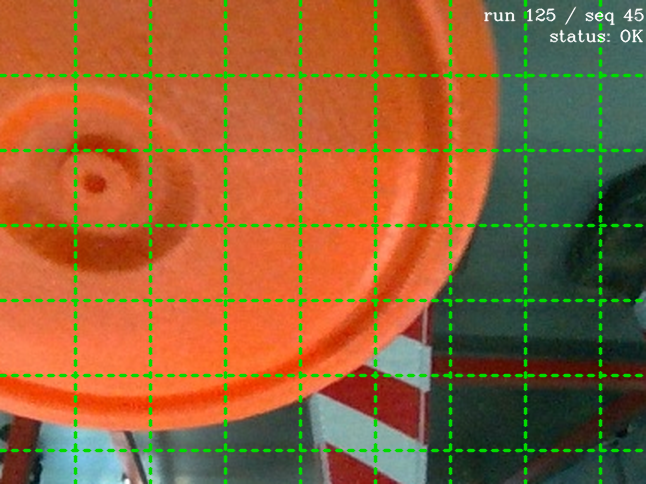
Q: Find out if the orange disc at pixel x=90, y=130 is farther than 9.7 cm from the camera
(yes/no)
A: No.
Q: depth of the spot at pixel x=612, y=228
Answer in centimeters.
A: 106.5 cm.
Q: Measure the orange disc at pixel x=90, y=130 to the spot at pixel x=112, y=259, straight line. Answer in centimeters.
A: 1.6 cm.
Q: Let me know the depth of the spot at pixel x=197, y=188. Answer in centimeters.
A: 7.9 cm.
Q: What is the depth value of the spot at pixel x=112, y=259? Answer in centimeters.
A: 8.1 cm.
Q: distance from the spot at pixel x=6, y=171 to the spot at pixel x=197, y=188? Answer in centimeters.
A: 2.2 cm.
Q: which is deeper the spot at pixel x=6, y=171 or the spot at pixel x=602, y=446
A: The spot at pixel x=602, y=446.
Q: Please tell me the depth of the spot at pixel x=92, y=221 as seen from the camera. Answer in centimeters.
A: 8.0 cm.
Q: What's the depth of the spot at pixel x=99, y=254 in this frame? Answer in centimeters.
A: 8.1 cm.
